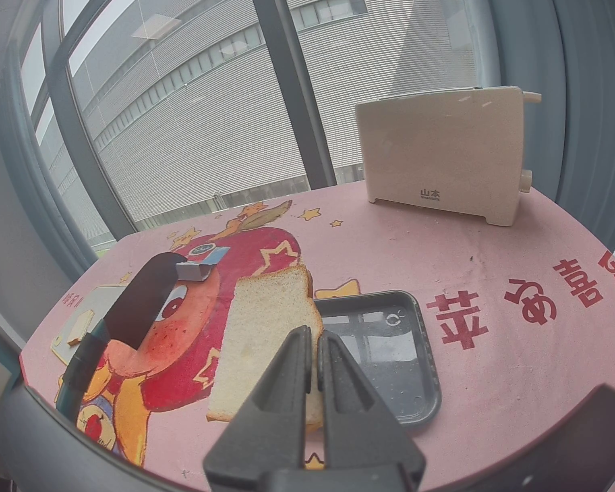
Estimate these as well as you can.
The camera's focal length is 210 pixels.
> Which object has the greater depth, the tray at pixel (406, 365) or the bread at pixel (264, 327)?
tray
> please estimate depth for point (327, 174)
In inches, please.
27.2
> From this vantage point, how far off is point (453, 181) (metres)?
0.215
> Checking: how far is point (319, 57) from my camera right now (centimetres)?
51.7
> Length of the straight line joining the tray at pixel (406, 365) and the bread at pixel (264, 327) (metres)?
0.108
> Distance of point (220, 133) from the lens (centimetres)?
78.2
